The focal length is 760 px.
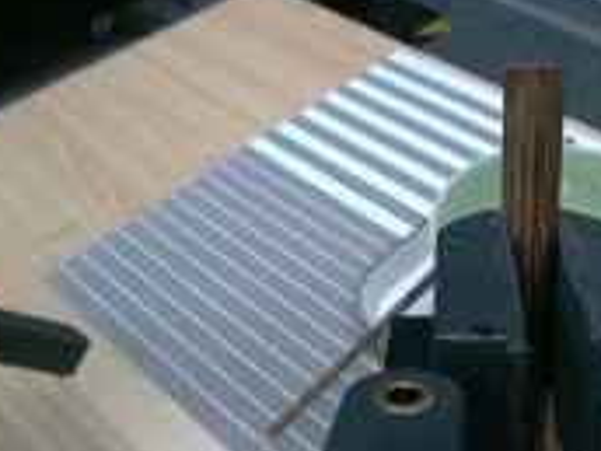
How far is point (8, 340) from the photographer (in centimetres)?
34.2

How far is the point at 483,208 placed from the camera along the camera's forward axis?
0.38m

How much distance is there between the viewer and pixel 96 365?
0.41m

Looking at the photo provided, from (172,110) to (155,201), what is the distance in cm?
9.5

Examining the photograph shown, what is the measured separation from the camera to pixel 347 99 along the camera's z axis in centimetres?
54.4

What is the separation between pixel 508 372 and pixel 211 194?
0.43 meters

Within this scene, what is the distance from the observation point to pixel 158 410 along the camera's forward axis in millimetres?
385

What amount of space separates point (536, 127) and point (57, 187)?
46.8 cm

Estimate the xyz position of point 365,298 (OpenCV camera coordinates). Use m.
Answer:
(0.034, 0.038, 0.393)

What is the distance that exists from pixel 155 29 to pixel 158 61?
4.129 ft

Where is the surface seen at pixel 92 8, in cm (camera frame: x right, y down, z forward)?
(-43.1, -46.5, 175.4)

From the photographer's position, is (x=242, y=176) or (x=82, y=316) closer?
(x=82, y=316)

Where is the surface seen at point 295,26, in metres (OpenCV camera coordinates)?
(-0.002, -0.162, 0.632)

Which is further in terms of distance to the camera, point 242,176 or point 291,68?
point 291,68

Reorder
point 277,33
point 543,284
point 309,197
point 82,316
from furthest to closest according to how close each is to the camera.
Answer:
point 277,33, point 309,197, point 82,316, point 543,284

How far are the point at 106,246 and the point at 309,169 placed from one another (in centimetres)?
12.7

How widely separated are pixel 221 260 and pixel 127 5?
4.903 feet

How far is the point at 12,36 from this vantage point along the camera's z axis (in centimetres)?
167.9

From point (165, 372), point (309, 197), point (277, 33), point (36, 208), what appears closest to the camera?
point (165, 372)

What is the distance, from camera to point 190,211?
484 millimetres

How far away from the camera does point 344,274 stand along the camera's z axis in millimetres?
426

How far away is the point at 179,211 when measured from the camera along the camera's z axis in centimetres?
48.6
